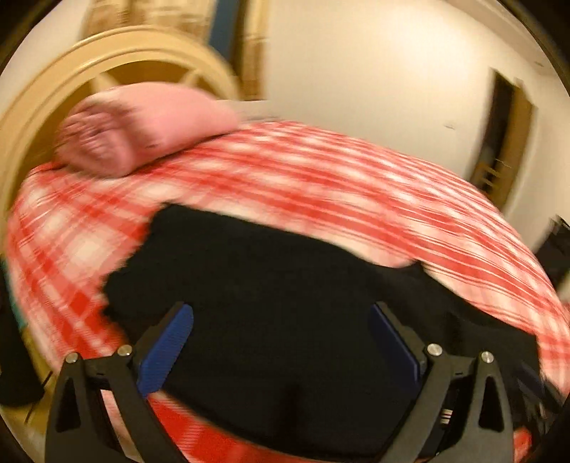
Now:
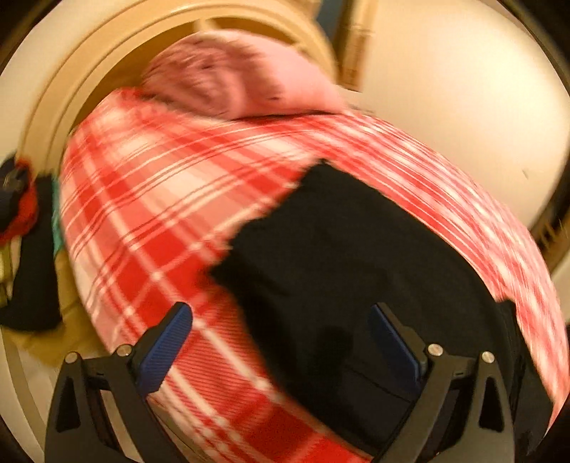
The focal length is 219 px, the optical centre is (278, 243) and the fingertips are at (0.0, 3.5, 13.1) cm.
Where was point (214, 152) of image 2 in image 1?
[107, 215]
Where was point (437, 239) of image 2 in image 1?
[291, 235]
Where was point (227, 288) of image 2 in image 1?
[118, 323]
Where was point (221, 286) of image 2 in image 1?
[115, 322]
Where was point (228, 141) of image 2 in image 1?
[119, 200]
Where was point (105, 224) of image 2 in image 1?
[43, 294]
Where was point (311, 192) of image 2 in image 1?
[159, 234]
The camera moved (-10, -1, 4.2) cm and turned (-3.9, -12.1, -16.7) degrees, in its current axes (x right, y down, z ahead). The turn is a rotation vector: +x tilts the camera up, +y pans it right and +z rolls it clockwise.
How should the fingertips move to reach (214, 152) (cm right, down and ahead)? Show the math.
In image 1: (107, 215)
Lens distortion: too large to triangulate
Estimated depth ≈ 27.3 cm
Right of the camera ≈ -8.8 cm
Down from the camera ≈ -12.5 cm
From the fingertips = (right, down, depth) - fingertips = (-8.8, -12.5, 27.3) - (0.0, 3.5, 13.1) = (-8.8, -16.0, 14.2) cm
Would the fingertips close on that exact spot? no
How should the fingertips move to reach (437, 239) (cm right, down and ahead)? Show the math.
In image 1: (291, 235)
Lens distortion: too large to triangulate
Estimated depth ≈ 18.3 cm
Right of the camera ≈ 16.4 cm
Down from the camera ≈ -0.4 cm
From the fingertips = (right, down, depth) - fingertips = (16.4, -0.4, 18.3) - (0.0, 3.5, 13.1) = (16.4, -3.9, 5.2) cm
Would the fingertips close on that exact spot? no
